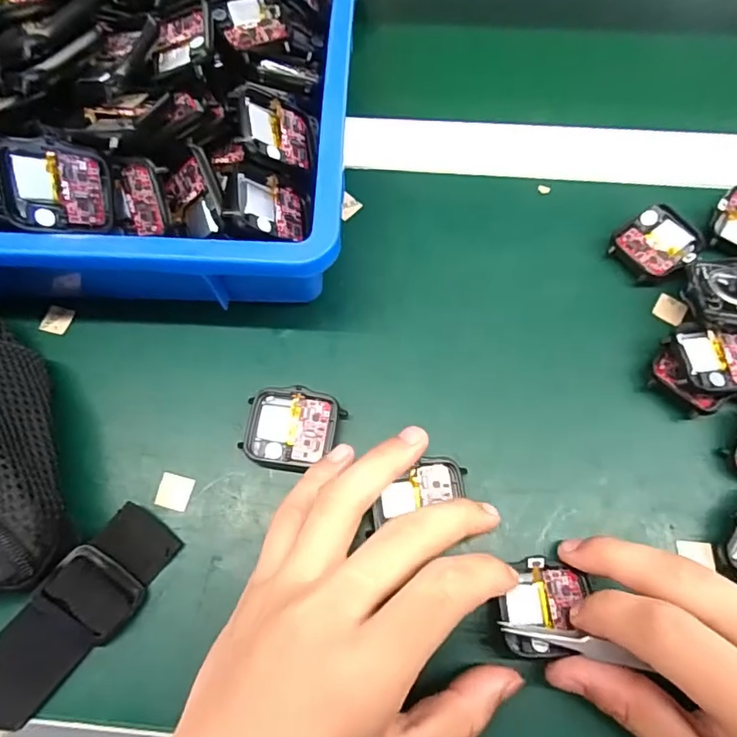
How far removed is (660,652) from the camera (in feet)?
0.563

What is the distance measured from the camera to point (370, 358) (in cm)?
27.3

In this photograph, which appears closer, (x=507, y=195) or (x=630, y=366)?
(x=630, y=366)

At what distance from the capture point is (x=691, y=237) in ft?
0.943

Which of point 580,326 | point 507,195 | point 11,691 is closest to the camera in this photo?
point 11,691

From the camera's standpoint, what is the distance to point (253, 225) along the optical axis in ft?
0.761

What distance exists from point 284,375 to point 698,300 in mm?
210

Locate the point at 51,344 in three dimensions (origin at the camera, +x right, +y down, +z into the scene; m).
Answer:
(-0.169, -0.013, 0.278)

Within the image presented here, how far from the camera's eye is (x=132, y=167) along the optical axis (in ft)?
0.754

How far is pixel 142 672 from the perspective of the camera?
0.226 m

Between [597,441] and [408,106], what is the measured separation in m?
1.058

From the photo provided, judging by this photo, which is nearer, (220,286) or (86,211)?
(86,211)

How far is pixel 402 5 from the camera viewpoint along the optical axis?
39.91 inches

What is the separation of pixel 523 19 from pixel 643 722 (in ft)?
3.799

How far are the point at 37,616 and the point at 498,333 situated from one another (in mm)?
249

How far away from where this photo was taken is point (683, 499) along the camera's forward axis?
24.5 centimetres

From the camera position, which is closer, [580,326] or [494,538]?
[494,538]

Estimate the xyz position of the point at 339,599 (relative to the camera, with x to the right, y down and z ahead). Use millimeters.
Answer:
(-10, 80, 179)

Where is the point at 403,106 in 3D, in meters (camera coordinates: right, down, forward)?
(0.076, -0.566, 1.124)

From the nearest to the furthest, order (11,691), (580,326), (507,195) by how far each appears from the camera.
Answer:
(11,691) → (580,326) → (507,195)

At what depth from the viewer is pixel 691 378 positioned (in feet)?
0.810

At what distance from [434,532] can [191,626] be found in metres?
0.120

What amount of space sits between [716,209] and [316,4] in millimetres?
255
